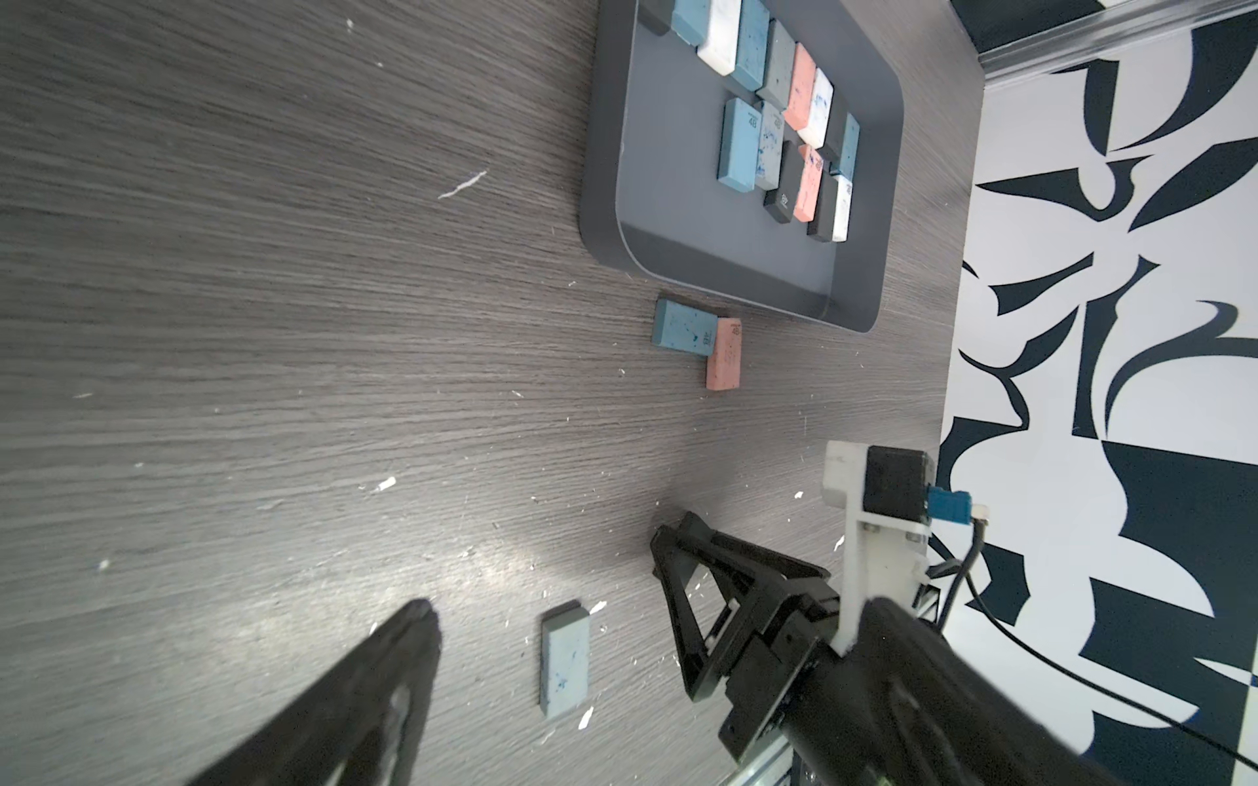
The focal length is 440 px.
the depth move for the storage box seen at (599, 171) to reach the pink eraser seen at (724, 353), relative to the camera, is farther
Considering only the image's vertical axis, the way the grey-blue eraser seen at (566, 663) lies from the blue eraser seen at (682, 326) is down.
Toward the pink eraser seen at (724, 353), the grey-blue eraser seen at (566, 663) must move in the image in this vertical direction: up.
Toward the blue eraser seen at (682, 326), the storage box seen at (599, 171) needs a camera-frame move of 43 mm to the right, 57 mm down and 63 mm forward.
